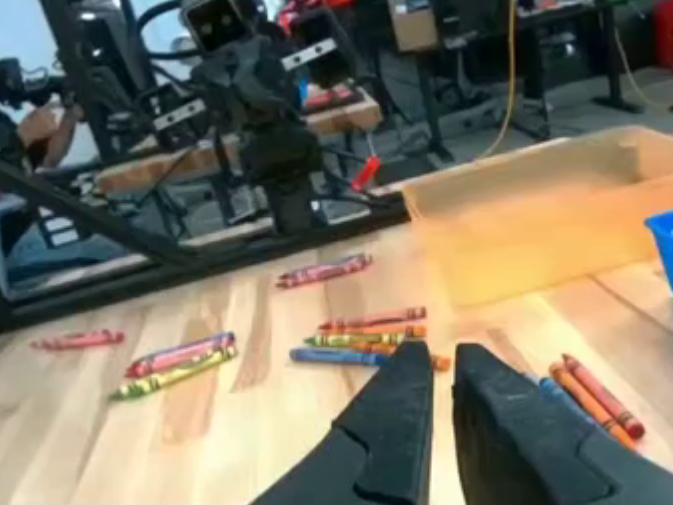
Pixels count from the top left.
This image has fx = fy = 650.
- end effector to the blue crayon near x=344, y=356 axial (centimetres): 34.1
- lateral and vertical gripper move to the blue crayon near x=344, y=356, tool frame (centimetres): 4.8 left / 17.9 down
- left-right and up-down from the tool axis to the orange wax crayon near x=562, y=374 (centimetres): 9.3 right / 14.6 down
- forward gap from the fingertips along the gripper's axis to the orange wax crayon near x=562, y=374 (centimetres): 25.6
